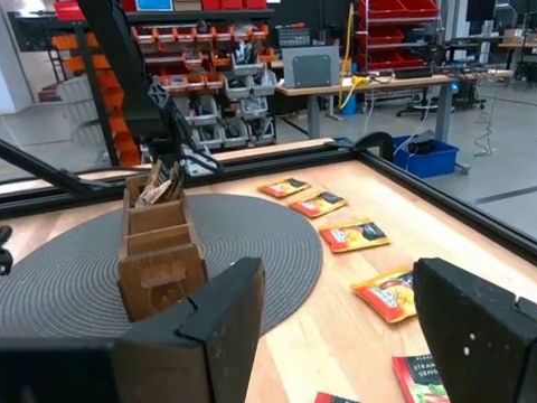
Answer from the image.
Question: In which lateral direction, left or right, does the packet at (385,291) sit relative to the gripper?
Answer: right

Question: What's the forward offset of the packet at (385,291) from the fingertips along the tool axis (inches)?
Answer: 8.3

